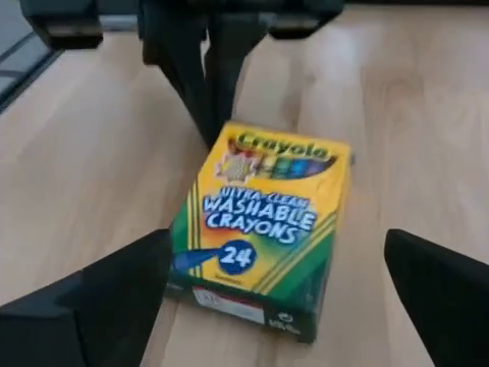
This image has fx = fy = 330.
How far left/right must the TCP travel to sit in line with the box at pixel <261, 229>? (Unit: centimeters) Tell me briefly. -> I'd say 0.4 centimetres to the left.
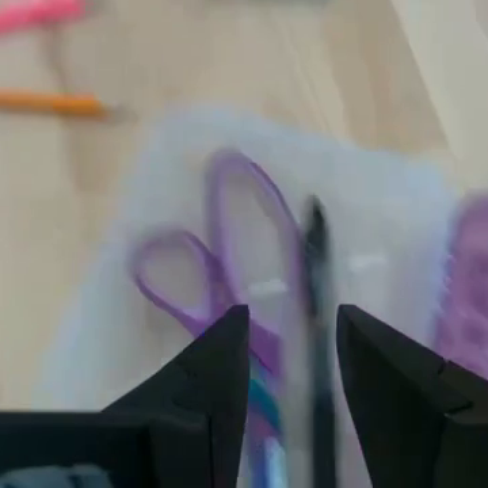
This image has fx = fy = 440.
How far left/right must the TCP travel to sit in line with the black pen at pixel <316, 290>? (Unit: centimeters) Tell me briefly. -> I'd say 1.9 centimetres to the right.
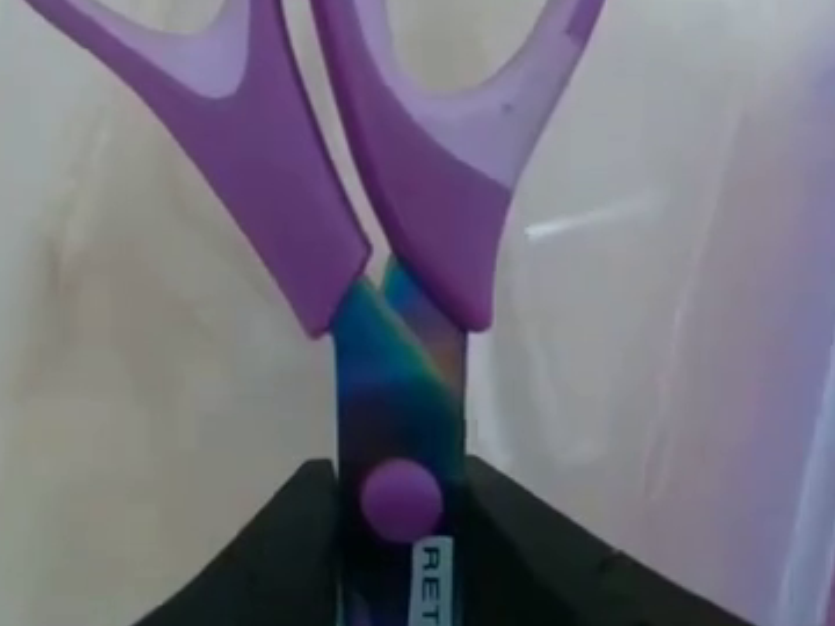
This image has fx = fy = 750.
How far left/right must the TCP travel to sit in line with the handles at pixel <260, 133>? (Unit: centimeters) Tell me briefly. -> I'd say 1.7 centimetres to the left.
